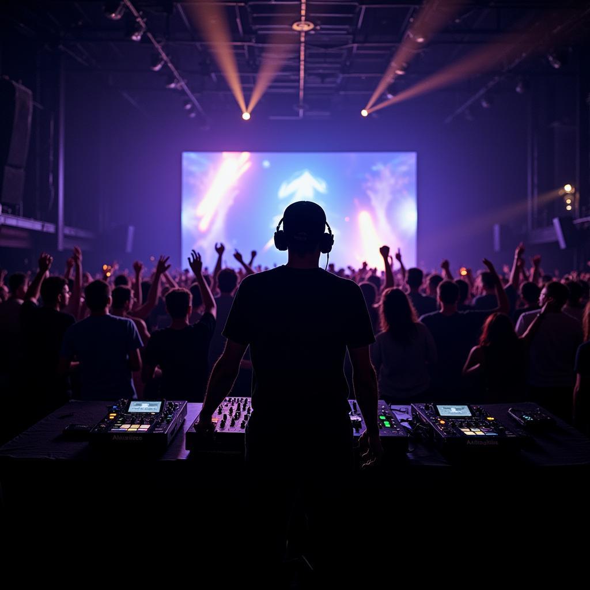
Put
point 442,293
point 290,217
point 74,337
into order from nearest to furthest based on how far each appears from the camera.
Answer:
point 290,217
point 74,337
point 442,293

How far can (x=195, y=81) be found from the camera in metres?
15.4

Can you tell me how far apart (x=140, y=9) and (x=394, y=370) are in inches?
341

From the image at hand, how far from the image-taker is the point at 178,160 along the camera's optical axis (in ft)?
57.0

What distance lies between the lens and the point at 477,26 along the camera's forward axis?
11.8 metres

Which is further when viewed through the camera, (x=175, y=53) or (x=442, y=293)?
(x=175, y=53)

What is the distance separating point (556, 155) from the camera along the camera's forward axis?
14.7 metres

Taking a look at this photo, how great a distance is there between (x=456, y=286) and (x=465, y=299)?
3.79ft

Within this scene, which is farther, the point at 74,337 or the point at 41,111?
the point at 41,111

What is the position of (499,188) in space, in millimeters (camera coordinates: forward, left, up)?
(16922, -6652, 3462)

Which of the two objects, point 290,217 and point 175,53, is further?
point 175,53

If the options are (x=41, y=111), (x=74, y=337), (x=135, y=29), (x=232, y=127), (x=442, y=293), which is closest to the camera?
(x=74, y=337)

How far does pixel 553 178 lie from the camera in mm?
14672

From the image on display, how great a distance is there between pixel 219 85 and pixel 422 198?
7.39m

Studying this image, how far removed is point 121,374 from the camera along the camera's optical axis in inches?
119

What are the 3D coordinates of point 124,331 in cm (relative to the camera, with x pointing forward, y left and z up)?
(299, 98, -21)

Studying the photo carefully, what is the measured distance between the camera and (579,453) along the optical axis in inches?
71.8

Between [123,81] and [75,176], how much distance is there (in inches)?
121

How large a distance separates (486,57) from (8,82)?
10.4 metres

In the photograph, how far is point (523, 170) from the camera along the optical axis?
1652 centimetres

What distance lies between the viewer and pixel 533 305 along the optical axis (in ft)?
14.0

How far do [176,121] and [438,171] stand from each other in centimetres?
886

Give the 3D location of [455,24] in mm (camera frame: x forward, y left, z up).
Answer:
(10562, -3262, 5499)
